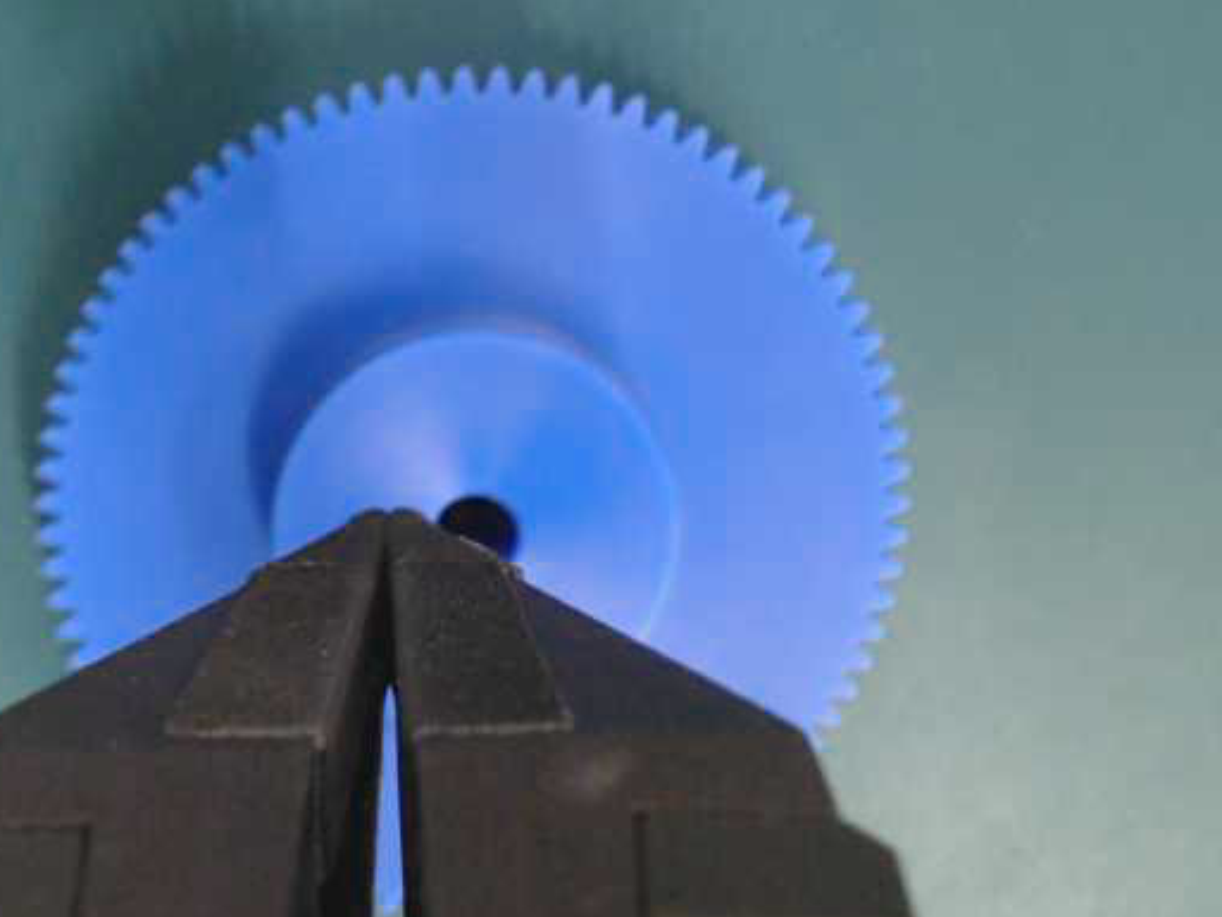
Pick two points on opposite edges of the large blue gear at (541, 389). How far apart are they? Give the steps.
True size ~ 12.3 cm
Edges: (69, 345), (894, 423)
Apparent size = sqrt((894 - 69)**2 + (423 - 345)**2) = 829 px
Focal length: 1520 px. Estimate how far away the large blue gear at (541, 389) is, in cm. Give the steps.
Distance = focal length * true size / apparent size = 1520 * 12.3 / 829 = 22.6 cm
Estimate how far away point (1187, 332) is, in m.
0.233
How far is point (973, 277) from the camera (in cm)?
23.1
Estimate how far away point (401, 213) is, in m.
0.218
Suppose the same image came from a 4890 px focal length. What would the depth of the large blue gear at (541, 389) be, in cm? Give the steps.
Distance = focal length * true size / apparent size = 4890 * 12.3 / 829 = 72.6 cm
